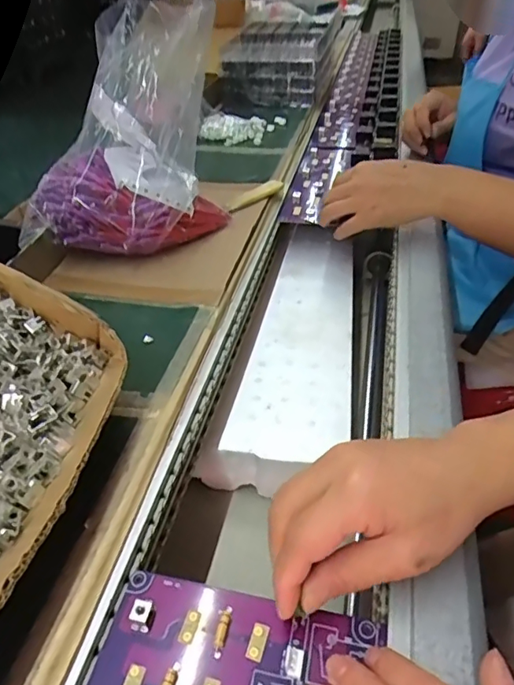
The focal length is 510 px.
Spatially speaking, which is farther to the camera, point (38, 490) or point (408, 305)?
point (408, 305)

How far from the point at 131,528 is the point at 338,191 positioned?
437 mm

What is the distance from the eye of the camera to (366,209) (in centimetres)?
56.5

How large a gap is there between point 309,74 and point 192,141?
62.9 cm

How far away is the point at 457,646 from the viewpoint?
25.8cm

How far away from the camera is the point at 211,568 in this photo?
44.5cm

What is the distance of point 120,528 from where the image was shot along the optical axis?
31.3cm

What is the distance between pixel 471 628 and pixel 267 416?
23.4 cm

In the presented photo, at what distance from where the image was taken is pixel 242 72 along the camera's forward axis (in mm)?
1042

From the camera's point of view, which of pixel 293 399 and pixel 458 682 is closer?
pixel 458 682

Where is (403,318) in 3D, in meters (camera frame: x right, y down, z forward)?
(0.134, -0.022, 0.469)

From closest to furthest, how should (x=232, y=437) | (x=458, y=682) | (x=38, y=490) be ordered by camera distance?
1. (x=458, y=682)
2. (x=38, y=490)
3. (x=232, y=437)

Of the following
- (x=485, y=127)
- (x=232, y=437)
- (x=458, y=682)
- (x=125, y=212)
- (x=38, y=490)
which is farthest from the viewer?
(x=485, y=127)

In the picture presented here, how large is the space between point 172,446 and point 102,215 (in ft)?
0.878

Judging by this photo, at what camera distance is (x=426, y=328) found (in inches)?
17.65

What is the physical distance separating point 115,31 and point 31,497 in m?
0.519

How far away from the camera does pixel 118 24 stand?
567 mm

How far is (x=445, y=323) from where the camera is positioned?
1.494 ft

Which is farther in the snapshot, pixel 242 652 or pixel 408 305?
pixel 408 305

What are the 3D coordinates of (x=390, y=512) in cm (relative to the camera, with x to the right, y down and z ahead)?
(6.5, 8.2, 25.1)

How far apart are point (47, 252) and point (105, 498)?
30.9 centimetres

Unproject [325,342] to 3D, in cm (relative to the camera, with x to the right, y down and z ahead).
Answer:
(7.1, 0.0, 53.6)

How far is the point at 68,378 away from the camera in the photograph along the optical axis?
0.365 metres
